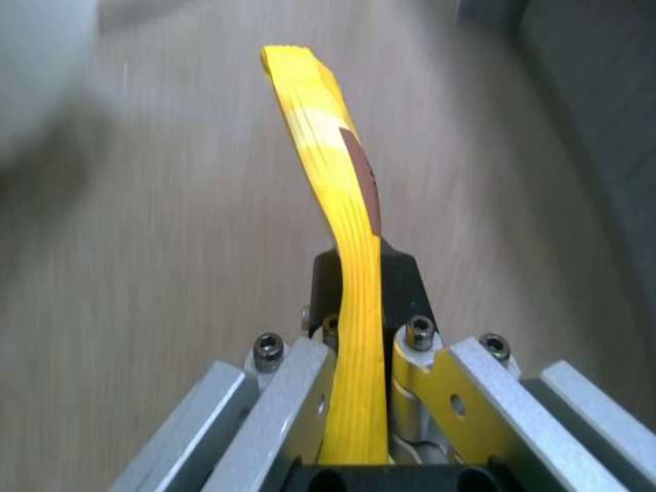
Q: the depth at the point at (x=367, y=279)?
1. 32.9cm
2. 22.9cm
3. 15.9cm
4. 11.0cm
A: 4
